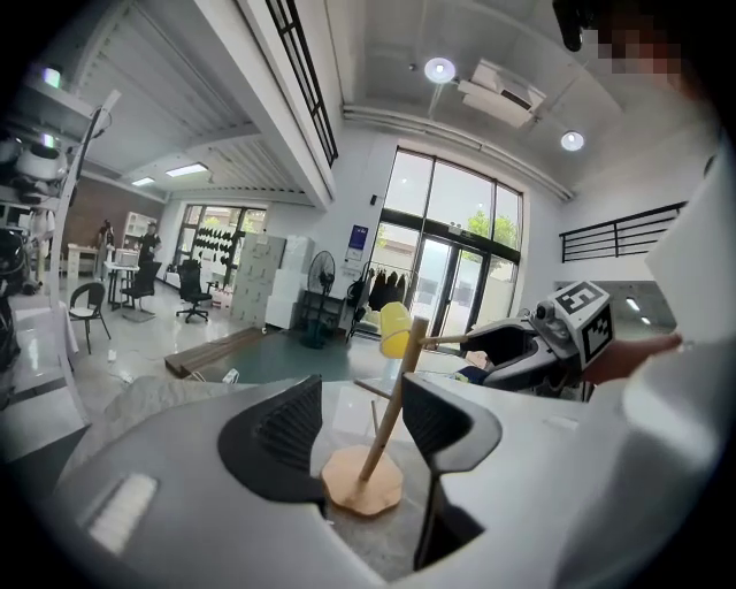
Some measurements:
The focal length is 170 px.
Find the real distance, not the image one, between the spot at <422, 304> and the spot at <442, 244>. Measure in feet. Answer: ~4.6 ft
Find the real distance, not the image one, between the spot at <488, 242> and the spot at <367, 255>. Measure in feet. Answer: ~9.3 ft
Find the real distance, not the image one, between the spot at <242, 212> and the spot at <359, 281>. Measure in feet. Answer: ~11.1 ft
Need depth of the spot at <359, 281> from the camera. Measure in feet. Answer: ~10.7 ft
